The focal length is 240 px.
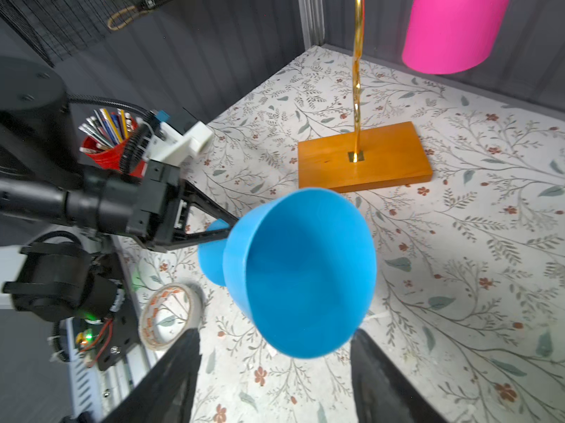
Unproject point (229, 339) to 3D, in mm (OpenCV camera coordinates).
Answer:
(-77, 170, 340)

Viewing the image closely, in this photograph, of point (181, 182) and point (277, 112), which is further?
point (277, 112)

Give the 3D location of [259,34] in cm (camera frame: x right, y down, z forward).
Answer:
(-6.4, -45.0, 63.5)

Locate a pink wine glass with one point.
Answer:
(450, 32)

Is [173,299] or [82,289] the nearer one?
[82,289]

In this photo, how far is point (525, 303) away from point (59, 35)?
2.595 feet

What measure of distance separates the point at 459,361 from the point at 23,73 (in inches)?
18.15

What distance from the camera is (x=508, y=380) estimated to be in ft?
0.84

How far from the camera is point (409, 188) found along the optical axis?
39.4 centimetres

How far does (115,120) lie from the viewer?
0.45 metres

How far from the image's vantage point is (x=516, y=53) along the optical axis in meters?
0.42

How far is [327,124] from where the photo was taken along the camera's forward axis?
51.8 centimetres

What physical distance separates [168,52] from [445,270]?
663 mm

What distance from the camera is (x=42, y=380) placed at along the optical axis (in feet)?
1.21

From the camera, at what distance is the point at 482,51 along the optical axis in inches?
9.29

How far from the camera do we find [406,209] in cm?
37.6

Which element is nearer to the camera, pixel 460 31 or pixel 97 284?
pixel 460 31

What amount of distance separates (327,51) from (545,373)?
72.2cm
